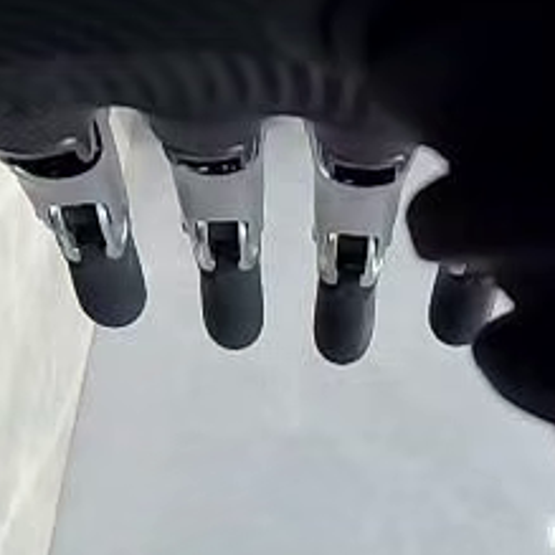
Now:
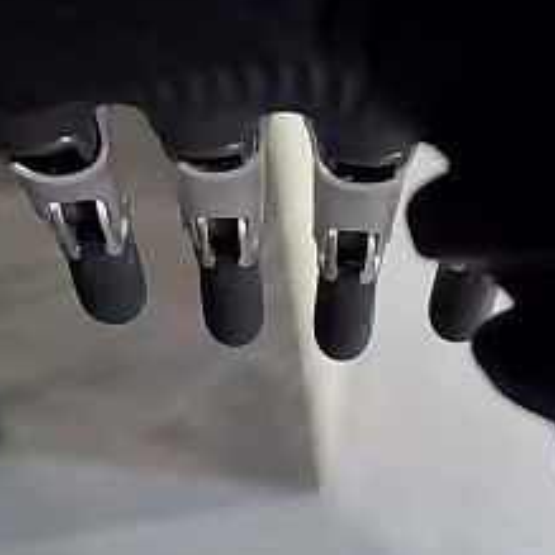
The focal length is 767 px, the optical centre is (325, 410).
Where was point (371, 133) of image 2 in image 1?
on the gripper
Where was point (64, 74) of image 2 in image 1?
on the gripper
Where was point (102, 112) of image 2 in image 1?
on the gripper
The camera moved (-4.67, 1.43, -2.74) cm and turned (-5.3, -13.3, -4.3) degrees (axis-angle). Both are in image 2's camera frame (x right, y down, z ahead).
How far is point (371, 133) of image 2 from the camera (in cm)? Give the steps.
In image 1: it moves with the camera, so can't triangulate
Depth: about 8.5 cm
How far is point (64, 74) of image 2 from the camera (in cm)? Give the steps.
In image 1: it moves with the camera, so can't triangulate
Depth: about 7.4 cm
